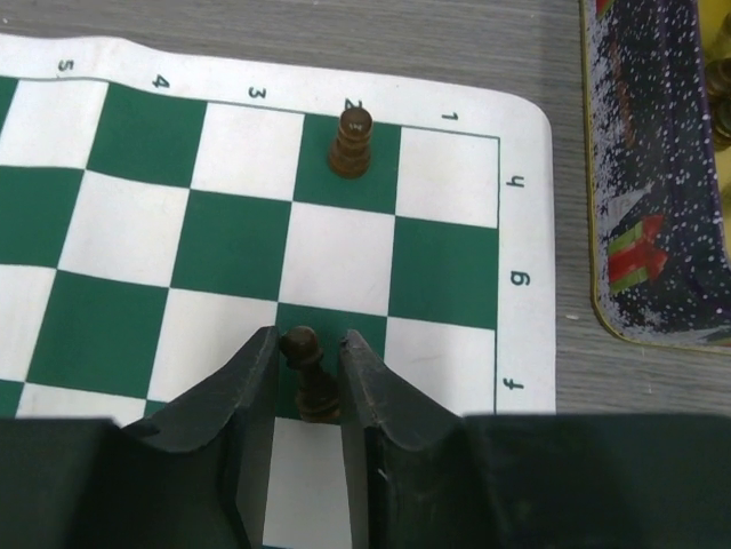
Could you figure out which of point x=683, y=151 and point x=704, y=407 is farther away? Point x=704, y=407.
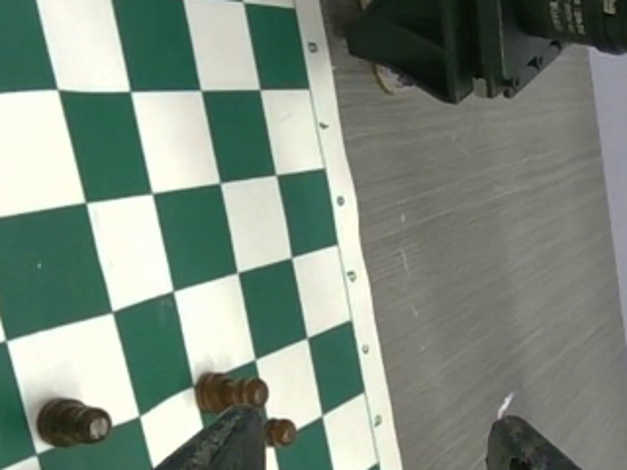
Could you figure out which of point x=48, y=192 and point x=298, y=10 is farther away? Point x=298, y=10.
